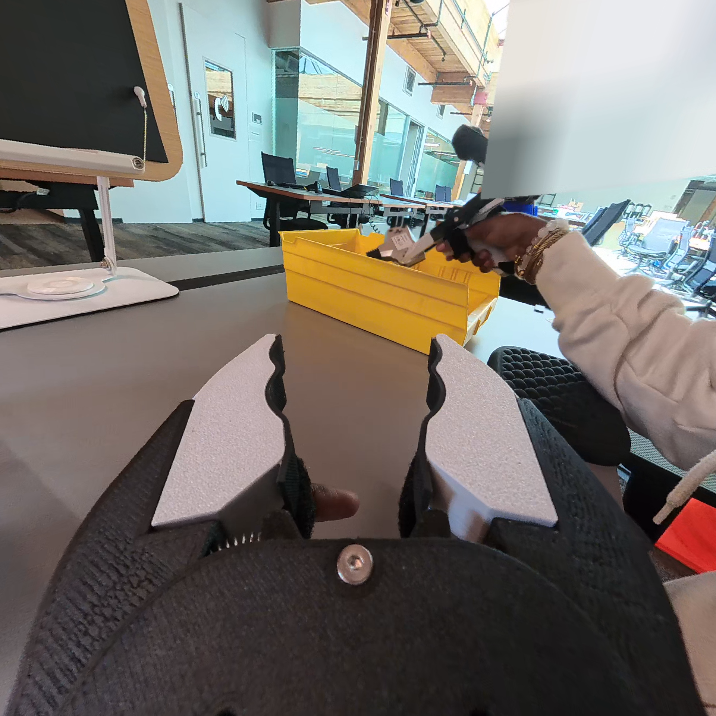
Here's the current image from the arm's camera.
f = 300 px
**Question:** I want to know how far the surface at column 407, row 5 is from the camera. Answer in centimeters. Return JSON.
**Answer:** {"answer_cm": 433.3}

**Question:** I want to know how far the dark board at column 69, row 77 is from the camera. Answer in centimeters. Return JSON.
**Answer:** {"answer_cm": 31.9}

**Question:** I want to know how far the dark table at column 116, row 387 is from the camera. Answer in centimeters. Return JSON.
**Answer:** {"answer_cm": 25.4}

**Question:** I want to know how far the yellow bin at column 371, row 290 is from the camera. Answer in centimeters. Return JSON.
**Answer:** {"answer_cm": 39.0}

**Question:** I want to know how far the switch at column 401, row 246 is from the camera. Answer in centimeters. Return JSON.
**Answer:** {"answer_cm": 43.8}

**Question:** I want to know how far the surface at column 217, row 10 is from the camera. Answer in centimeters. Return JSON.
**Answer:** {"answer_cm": 383.4}

